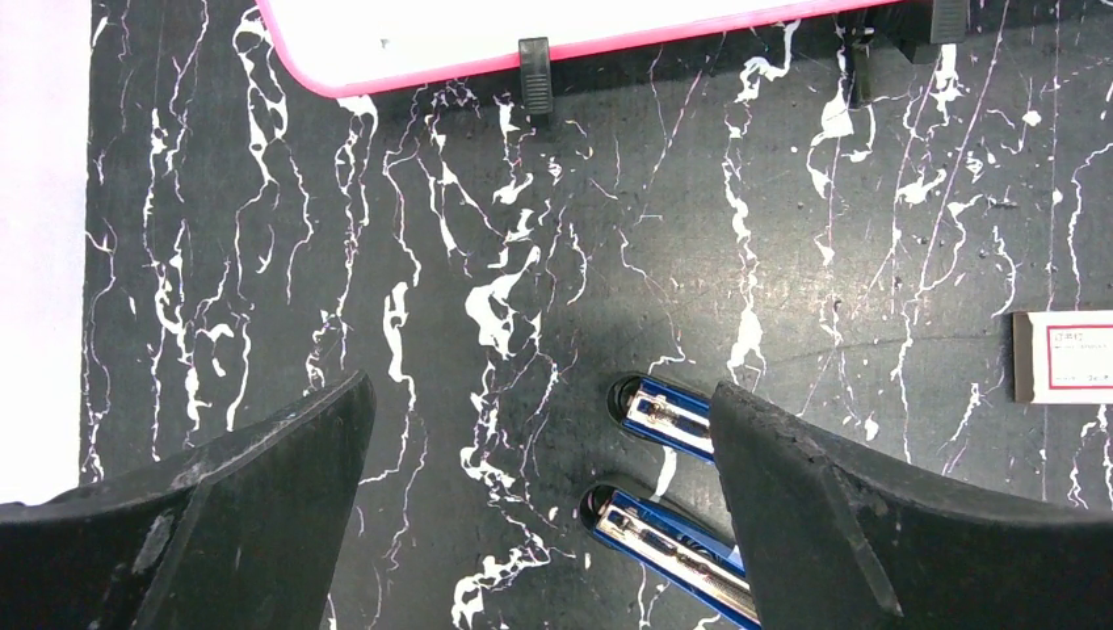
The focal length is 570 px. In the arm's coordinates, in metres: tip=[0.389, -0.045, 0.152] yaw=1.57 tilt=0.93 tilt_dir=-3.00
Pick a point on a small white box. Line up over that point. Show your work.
Small white box: at (1061, 337)
Spot straight below the gripper: (590, 366)
Error right in the picture ≈ 0.198 m
Error up in the picture ≈ 0.014 m
Picture right, in the arm's axes = (cos(yaw), sin(yaw)) = (cos(1.57), sin(1.57)) = (0.001, 1.000)
Picture up, in the arm's axes = (-sin(yaw), cos(yaw)) = (-1.000, 0.001)
Move = error right · picture right + error up · picture up = 0.198 · (0.001, 1.000) + 0.014 · (-1.000, 0.001) = (-0.014, 0.198) m
New position = tip + move = (0.389, -0.045) + (-0.014, 0.198) = (0.375, 0.153) m
Length of the move = √((-0.014)² + 0.198²) = 0.198 m
Lined up already (within 0.02 m)? 0.198 ≥ 0.02, so no
